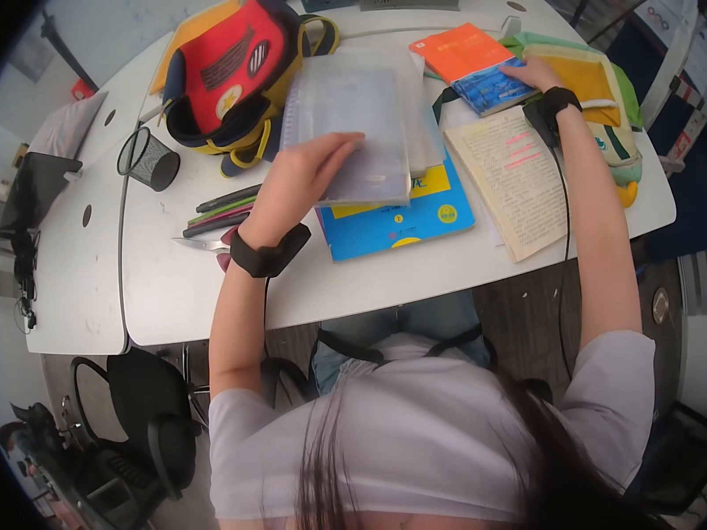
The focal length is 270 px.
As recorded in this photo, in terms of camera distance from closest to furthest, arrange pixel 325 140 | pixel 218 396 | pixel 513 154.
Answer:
pixel 325 140, pixel 218 396, pixel 513 154

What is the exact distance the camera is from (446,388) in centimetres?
22.2

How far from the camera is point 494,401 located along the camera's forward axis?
0.183m

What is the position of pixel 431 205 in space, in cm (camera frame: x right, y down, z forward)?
(9.4, -7.2, 31.7)

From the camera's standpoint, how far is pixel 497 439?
144 mm

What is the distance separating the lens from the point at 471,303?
1.720 feet

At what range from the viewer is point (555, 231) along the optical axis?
0.978ft

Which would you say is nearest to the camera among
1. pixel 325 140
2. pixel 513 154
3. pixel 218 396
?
pixel 325 140

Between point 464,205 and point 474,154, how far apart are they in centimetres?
8.6

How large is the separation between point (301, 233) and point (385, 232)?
0.098 m

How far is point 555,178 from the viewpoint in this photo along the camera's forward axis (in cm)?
30.2

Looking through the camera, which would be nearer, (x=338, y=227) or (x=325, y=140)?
(x=325, y=140)

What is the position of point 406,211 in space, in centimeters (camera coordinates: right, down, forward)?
(6.3, -6.5, 32.0)

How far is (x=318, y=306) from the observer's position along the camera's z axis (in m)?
0.331

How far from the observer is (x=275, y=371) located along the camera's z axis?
477 millimetres

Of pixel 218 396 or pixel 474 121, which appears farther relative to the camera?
pixel 474 121

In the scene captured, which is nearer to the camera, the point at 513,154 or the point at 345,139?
the point at 345,139

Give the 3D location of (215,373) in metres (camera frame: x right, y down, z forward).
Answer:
(-0.174, 0.134, 0.289)

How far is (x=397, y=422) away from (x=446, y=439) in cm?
4.4

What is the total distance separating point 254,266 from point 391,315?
39.9 centimetres

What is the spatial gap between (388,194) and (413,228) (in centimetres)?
6.0

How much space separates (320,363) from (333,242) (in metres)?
0.306

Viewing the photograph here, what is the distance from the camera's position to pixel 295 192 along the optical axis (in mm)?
231
